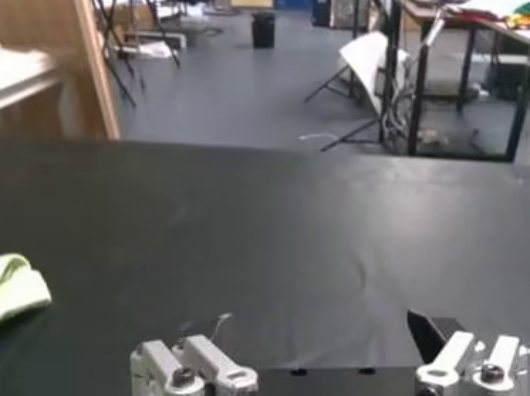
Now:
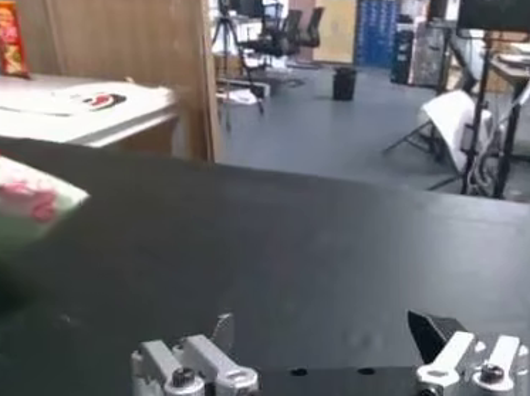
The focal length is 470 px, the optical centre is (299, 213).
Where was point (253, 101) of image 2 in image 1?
[168, 54]
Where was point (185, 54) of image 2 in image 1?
[63, 11]
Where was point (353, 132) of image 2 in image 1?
[274, 81]
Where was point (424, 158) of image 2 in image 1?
[344, 103]
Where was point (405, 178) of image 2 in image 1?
[327, 125]
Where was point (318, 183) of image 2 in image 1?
[185, 153]
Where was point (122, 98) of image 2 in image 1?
out of view
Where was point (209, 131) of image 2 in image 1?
[96, 97]
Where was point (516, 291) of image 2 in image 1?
[361, 254]
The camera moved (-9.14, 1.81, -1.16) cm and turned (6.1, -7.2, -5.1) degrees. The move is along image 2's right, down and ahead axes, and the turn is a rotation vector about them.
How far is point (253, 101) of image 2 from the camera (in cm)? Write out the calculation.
Match in image 1: (168, 54)
Lens distortion: small
With the camera's turn undone = (168, 54) rotated by (-6.1, 7.2, 5.1) degrees = (244, 103)
Disparity in x = 244 - 253 = -9 px, too small to triangulate
Depth ~ 488.8 cm
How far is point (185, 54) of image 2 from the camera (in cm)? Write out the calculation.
Match in image 1: (63, 11)
Lens distortion: small
With the camera's turn undone = (63, 11) rotated by (-6.1, 7.2, 5.1) degrees = (155, 60)
Disparity in x = 155 - 185 = -30 px
Pixels from centre = 155 - 299 = -144 px
Depth = (focal length * move right - pixels from centre * move ahead) / disparity = (470 * (-9.14) - (-144) * (-1.16)) / (-30) = (-4295.8 - 167.04) / (-30) = -4462.84 / (-30) = 148.8 cm
